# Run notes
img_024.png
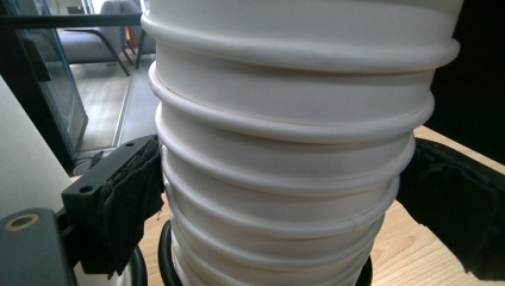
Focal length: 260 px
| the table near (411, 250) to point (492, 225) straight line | 25.1 cm |
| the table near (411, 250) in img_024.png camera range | 27.1 cm |
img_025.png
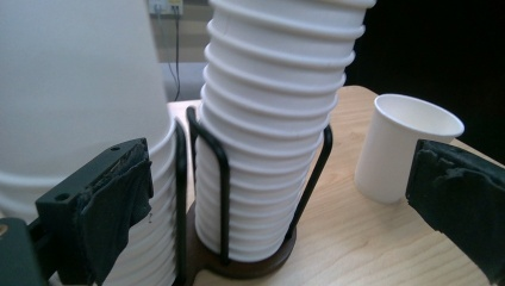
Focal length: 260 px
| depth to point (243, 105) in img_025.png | 13.6 cm |
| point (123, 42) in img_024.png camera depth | 302.3 cm |
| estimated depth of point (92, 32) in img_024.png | 266.7 cm |
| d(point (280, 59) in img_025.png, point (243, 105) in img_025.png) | 3.0 cm |
